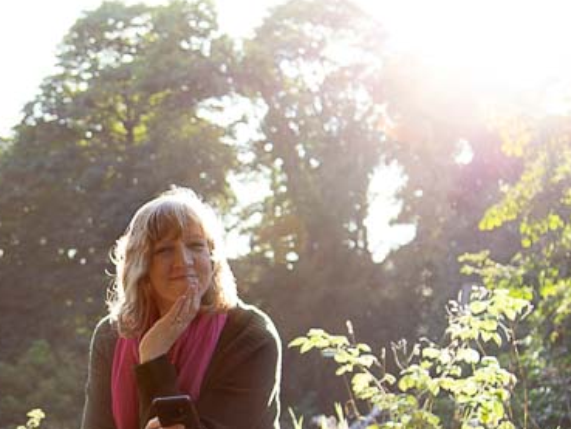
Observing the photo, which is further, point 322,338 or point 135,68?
point 135,68

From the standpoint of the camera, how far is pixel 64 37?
27.5 metres

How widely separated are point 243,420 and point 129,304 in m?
0.52

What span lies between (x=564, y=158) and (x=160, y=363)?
10.6 metres

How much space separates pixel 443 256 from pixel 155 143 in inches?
257

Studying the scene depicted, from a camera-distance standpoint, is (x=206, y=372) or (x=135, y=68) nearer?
(x=206, y=372)

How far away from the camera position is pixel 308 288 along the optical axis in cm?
2344

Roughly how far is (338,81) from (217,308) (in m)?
21.6

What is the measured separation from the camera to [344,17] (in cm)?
2554

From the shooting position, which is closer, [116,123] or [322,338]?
[322,338]

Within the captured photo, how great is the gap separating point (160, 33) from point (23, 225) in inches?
193

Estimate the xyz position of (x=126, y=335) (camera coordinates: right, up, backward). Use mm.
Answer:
(-504, -381, -3961)

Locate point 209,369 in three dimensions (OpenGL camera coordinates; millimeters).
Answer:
(-235, -480, -3905)

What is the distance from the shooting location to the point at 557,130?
1392 cm

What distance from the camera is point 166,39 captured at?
26.1 meters

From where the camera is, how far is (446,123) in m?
24.5

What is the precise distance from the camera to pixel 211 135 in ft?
84.1

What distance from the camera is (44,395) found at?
68.9ft

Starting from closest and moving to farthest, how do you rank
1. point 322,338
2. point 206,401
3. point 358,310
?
point 206,401
point 322,338
point 358,310

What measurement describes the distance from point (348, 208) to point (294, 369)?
11.8 feet

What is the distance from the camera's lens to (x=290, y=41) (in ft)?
83.7

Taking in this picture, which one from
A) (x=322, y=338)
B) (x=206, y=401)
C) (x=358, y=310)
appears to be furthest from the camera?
(x=358, y=310)

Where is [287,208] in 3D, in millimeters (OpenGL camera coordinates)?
(17, 110, -24554)
